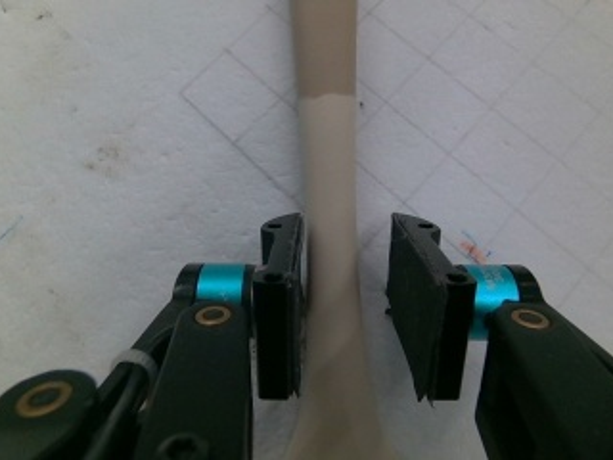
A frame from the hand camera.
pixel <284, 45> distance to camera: 127 millimeters
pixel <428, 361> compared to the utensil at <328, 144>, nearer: pixel <428, 361>
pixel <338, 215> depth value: 99 millimeters
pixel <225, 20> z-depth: 130 millimeters
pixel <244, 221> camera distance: 115 millimeters
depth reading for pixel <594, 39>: 123 millimeters
